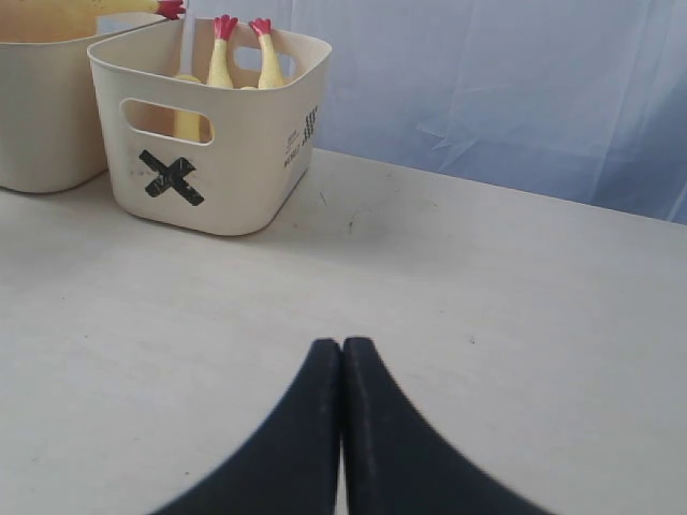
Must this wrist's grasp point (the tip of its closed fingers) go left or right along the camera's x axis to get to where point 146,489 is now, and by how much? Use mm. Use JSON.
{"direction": "left", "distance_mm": 101}

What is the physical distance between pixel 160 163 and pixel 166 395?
0.202 metres

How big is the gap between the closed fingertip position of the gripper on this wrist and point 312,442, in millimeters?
45

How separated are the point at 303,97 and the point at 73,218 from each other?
23.4cm

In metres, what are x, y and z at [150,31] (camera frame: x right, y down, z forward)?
(-0.190, -0.203, 0.532)

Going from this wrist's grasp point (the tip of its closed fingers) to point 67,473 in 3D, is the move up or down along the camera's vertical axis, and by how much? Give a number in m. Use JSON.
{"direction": "down", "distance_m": 0.093}

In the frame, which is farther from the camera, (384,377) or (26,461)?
(26,461)

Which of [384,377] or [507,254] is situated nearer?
[384,377]

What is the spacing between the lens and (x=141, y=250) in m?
0.452

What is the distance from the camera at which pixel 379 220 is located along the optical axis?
55.4 cm

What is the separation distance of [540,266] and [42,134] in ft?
1.567

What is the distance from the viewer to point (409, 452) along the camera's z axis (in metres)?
0.072

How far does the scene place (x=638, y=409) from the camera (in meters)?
0.375

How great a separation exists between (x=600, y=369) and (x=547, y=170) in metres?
0.418

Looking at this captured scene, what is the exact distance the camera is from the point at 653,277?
533 millimetres

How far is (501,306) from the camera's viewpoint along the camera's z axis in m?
0.456

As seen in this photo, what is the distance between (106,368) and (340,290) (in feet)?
0.608

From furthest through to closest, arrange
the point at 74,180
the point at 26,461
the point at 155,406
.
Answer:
the point at 74,180 → the point at 155,406 → the point at 26,461

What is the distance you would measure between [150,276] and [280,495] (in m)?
0.391

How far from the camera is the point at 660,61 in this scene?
663mm

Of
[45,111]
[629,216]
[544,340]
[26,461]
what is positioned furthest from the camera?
[629,216]

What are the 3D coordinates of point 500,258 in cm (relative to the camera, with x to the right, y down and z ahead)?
(15.8, 2.3, 52.5)

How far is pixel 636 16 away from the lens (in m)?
0.648

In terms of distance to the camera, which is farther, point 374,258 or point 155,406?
point 374,258

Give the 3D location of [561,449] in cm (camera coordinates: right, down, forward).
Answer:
(13.9, 13.5, 33.7)

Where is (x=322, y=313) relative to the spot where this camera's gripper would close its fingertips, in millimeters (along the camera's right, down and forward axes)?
(-14, 30, 295)

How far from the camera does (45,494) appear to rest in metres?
0.268
